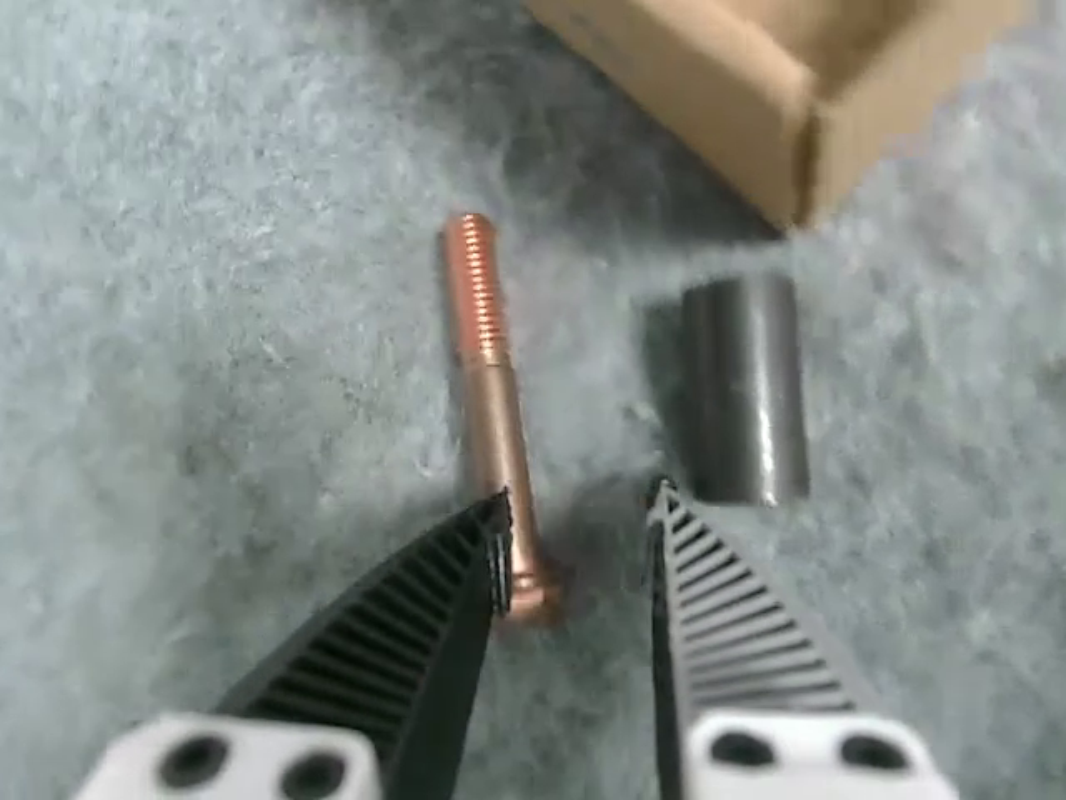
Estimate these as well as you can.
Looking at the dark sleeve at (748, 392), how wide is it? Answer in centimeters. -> 2.2 centimeters
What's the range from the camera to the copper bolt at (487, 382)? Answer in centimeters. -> 13.6 centimeters
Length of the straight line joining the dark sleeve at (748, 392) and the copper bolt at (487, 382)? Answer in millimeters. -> 46 millimeters
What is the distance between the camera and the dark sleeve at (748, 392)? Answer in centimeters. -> 11.7 centimeters
